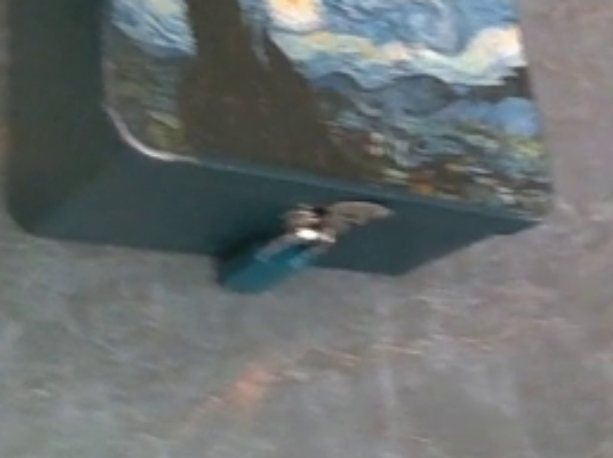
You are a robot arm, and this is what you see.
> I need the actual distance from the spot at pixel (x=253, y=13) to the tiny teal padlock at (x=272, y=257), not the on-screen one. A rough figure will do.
Looks like 8 cm.
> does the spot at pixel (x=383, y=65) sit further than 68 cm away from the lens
no
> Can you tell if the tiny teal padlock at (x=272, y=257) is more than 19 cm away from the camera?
yes
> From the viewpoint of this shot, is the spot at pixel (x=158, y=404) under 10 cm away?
no
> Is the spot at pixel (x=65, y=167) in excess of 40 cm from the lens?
no
